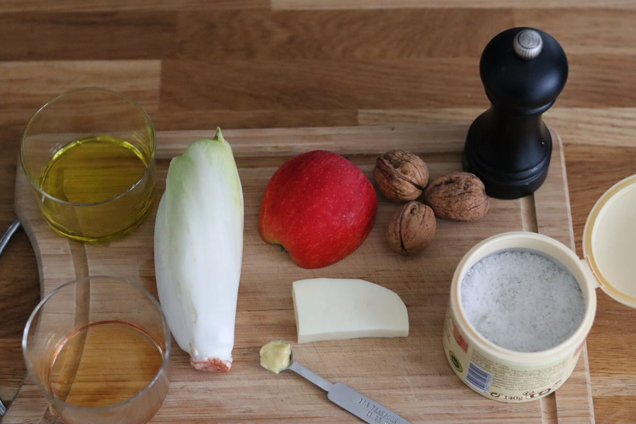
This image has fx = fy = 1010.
1. What's the distance from my viewpoint to the walnut at x=457, y=196?
58.5 cm
2. How far is the glass of olive oil at x=91, y=162 located from the red apple at x=318, y=209?
14.9 cm
3. Looking at this photo, what's the depth of the red apple?
58.3 cm
4. The pepper mill cap at x=523, y=70: more than 30 cm from the lens or not? (yes/no)
Yes
5. Estimate, in the real 3D scene, the distance from the wedge of cheese at x=346, y=310 to the pepper mill cap at x=523, y=70.
16.4 cm
6. In this image, is the wedge of cheese over 30 cm away from the camera? (yes/no)
Yes
7. Q: distance between the walnut at x=457, y=196 and the black pepper grinder at x=515, y=112?
5.9 cm
